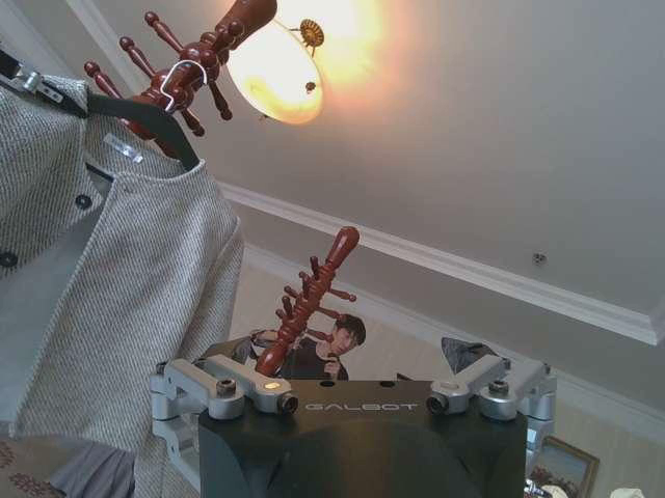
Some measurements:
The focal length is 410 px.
Question: Estimate the camera's range to the spot at (x=312, y=110).
Answer: Around 1.9m.

Question: which is deeper the spot at (x=306, y=238) or the spot at (x=29, y=180)
Answer: The spot at (x=306, y=238).

Question: depth of the spot at (x=334, y=141)
Answer: Around 2.7m.

